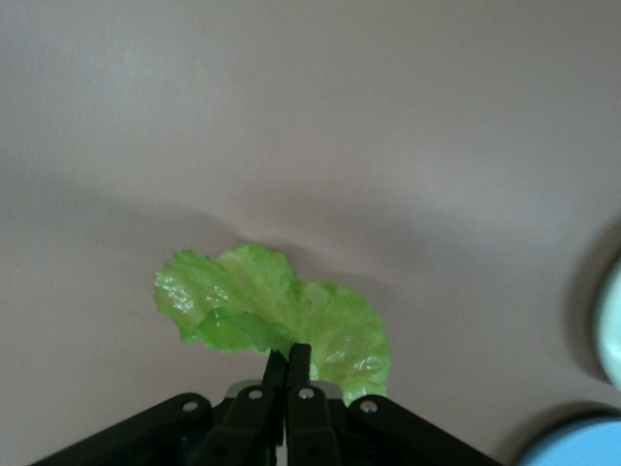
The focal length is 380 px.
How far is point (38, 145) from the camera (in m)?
0.26
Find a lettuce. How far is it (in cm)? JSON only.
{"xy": [243, 300], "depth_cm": 17.7}
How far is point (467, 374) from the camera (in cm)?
35.1
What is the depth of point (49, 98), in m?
0.25
